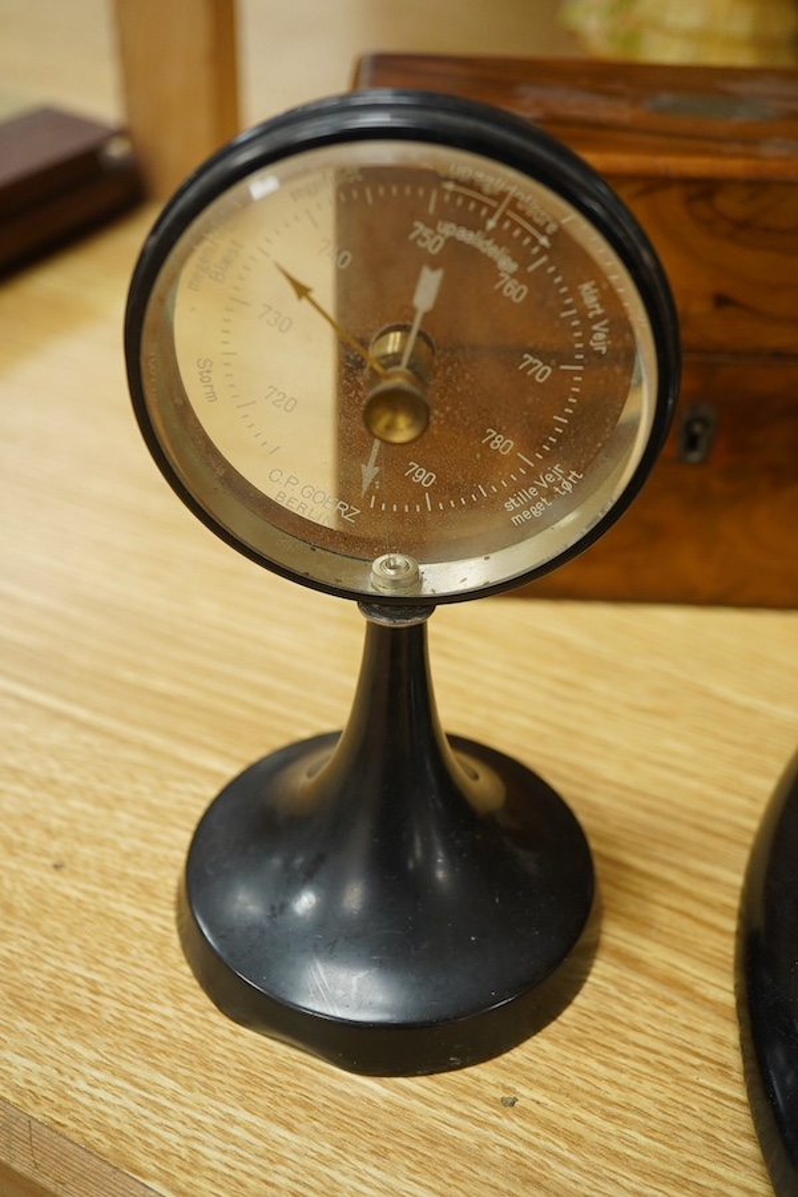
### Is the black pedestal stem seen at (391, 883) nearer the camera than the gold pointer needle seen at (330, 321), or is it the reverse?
gold pointer needle

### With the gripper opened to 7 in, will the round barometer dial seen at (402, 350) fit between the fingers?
Yes

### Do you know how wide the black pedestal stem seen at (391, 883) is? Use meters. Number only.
0.094

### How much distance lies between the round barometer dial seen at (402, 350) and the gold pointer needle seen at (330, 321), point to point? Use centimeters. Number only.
1.5

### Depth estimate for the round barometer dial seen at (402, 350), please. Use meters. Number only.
0.396

